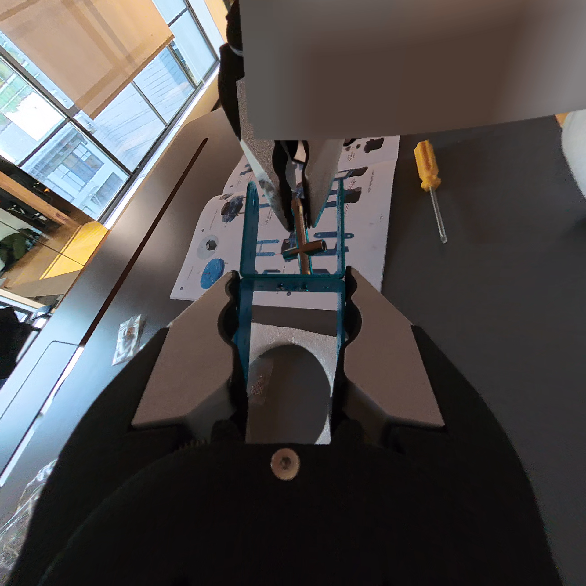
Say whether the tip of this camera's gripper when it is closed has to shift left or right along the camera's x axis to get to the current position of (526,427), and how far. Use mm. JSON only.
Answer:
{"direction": "right", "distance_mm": 138}

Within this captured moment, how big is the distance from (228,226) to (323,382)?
0.26 metres

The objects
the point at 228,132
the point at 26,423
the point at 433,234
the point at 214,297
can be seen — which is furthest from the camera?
the point at 228,132

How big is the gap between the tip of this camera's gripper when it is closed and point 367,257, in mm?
122

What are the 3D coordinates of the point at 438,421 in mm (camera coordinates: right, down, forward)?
(36, 32, 61)

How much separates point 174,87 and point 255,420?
5.75 metres

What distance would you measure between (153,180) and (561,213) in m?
0.75

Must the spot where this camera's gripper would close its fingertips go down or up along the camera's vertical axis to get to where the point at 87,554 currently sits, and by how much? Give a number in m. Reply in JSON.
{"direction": "down", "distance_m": 0.057}

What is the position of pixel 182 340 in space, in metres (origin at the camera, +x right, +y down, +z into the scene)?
(-0.039, 0.017, 0.086)

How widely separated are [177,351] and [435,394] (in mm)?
79

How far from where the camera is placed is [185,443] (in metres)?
0.06

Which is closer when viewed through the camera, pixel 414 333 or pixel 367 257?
pixel 414 333

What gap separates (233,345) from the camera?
0.08m

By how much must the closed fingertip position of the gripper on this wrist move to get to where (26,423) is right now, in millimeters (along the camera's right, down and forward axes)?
(-376, 199, 194)

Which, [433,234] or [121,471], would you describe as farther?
[433,234]

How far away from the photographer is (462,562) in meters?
0.04

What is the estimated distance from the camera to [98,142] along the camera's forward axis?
311.8cm

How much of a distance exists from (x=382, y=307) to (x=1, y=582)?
408 millimetres

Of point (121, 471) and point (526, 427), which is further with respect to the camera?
point (526, 427)

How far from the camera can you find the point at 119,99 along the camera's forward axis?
342.5cm

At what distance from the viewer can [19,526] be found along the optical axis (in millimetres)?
242

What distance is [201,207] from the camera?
44.5 cm

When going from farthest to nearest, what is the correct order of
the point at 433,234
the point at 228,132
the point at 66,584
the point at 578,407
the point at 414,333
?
the point at 228,132, the point at 433,234, the point at 578,407, the point at 414,333, the point at 66,584

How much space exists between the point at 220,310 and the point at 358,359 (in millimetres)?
56

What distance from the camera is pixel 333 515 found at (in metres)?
0.04

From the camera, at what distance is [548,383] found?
0.491 ft

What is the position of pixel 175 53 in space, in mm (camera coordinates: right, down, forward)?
(-2014, -4089, 4198)
